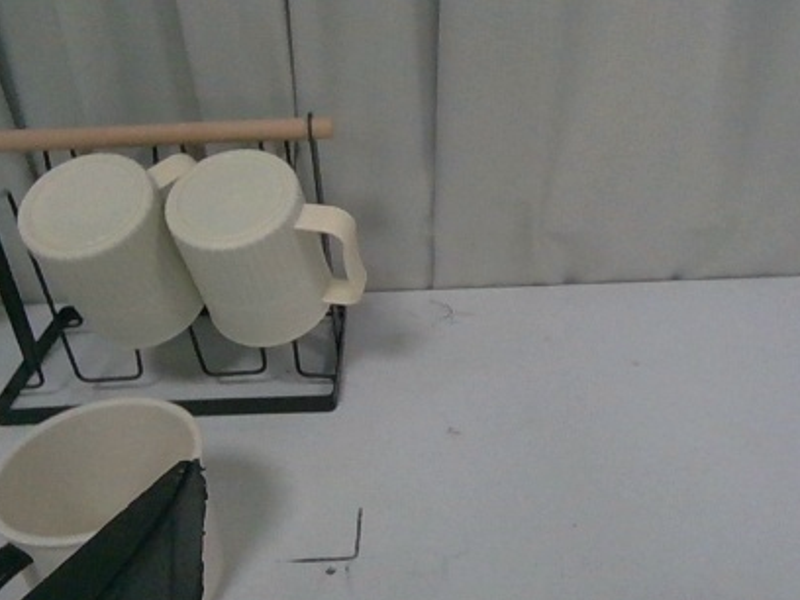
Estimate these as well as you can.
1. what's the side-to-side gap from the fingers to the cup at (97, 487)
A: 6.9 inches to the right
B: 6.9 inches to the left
B
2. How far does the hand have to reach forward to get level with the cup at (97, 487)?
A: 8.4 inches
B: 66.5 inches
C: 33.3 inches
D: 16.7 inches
A
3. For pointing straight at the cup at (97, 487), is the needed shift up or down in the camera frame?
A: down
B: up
A
